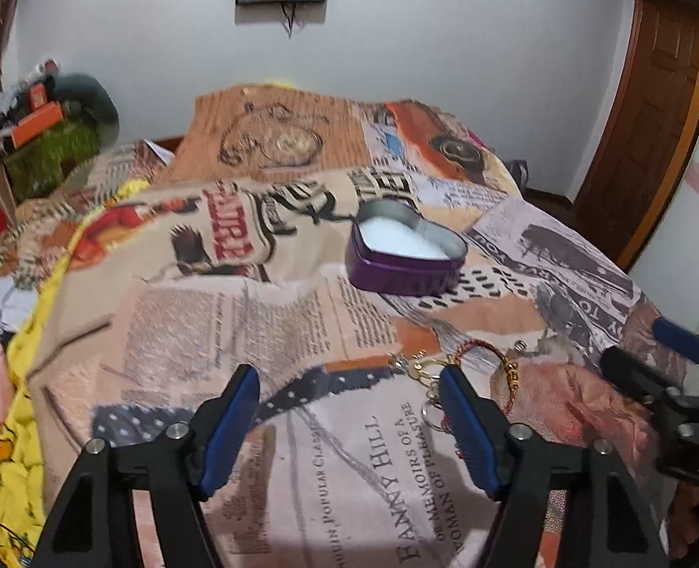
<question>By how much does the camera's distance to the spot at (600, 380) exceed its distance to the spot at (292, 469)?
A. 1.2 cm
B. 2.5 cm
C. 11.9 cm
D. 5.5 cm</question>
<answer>D</answer>
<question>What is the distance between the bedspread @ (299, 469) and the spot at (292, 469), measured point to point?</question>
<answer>0.4 cm</answer>
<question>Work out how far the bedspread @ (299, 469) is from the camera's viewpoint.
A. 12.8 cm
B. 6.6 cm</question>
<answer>A</answer>
